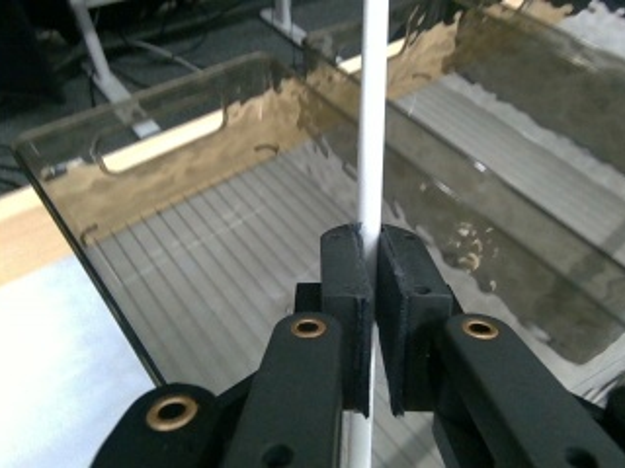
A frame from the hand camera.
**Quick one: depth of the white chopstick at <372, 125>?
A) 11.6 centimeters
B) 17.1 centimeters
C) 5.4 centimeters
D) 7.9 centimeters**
A)

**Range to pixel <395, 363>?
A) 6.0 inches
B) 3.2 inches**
B)

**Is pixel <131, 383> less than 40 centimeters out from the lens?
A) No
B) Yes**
B)

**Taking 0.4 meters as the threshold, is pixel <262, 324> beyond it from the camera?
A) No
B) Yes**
A)

